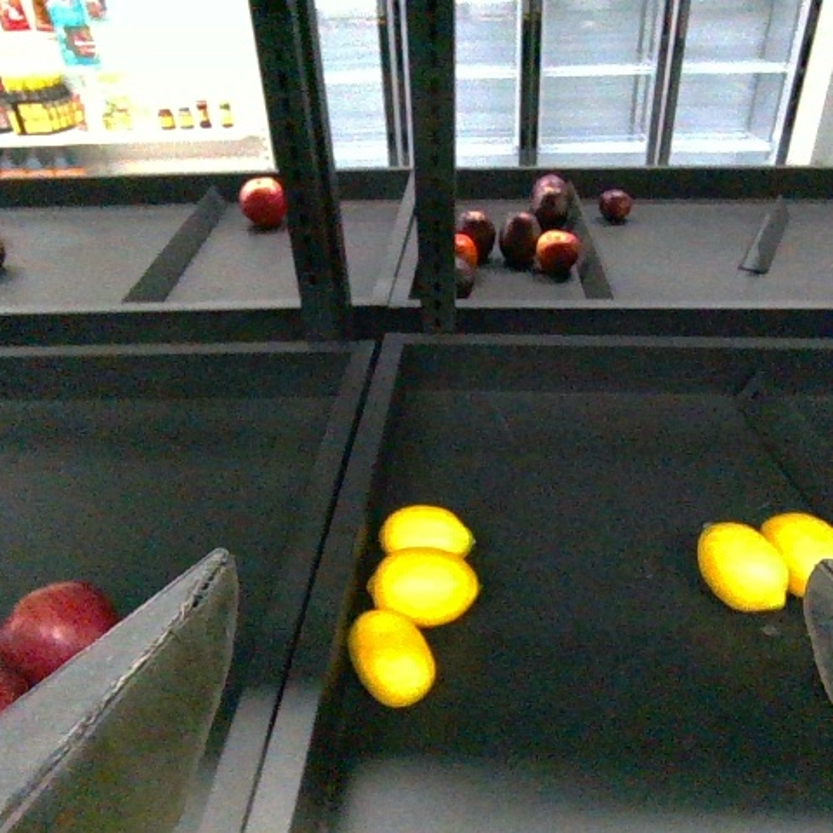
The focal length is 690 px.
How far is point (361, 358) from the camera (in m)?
0.881
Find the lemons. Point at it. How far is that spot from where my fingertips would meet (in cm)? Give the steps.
Where the fingertips would meet: at (518, 580), depth ≈ 10.0 cm
Lemons: at (420, 589), depth ≈ 57.1 cm
Forward = object depth - fingertip depth = 57.1 - 10.0 = 47.1 cm
Right of the fingertips ≈ -4.4 cm
Down from the fingertips ≈ 11.3 cm
Straight-line distance = √(forward² + right² + down²) = √(47.1² + (-4.4)² + 11.3²) = 48.6 cm
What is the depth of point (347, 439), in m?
0.728
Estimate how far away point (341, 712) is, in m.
0.519
